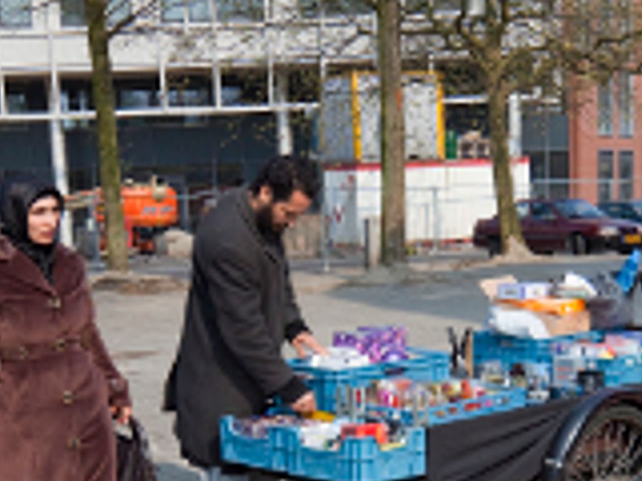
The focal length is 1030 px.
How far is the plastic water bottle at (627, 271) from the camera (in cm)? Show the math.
Opposite edges: (639, 250), (621, 291)
Real size ≈ 24.5 cm
Size in the image = √((639 - 621)² + (291 - 250)²) = 45 px
Depth = focal length · real size / size in the image = 1030 · 24.5 / 45 = 560.8 cm
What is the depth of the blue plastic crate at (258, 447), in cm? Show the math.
Opposite edges: (221, 420), (298, 420)
Real size ≈ 31.9 cm
Size in the image = 298 - 221 = 77 px
Depth = focal length · real size / size in the image = 1030 · 31.9 / 77 = 426.7 cm
